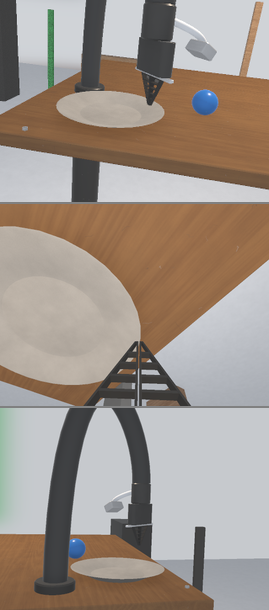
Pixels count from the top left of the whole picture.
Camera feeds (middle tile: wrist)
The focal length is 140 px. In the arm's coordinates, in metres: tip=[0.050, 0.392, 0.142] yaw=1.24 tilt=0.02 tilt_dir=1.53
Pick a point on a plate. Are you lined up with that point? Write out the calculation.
Plate: pixel (60, 310)
Going straight down, the gripper lands at: (138, 308)
Error right in the image ≈ -0.109 m
Error up in the image ≈ -0.003 m
Image right, in the arm's axes = (cos(yaw), sin(yaw)) = (cos(1.24), sin(1.24)) = (0.325, 0.946)
Image up, in the arm's axes = (-sin(yaw), cos(yaw)) = (-0.946, 0.325)
Move = error right · image right + error up · image up = -0.109 · (0.325, 0.946) + (-0.003) · (-0.946, 0.325) = (-0.033, -0.104) m
Goal = tip + move = (0.050, 0.392) + (-0.033, -0.104) = (0.017, 0.288) m
Length of the move = √((-0.033)² + (-0.104)²) = 0.109 m
Lined up (within 0.02 m)? 0.109 ≥ 0.02, so no
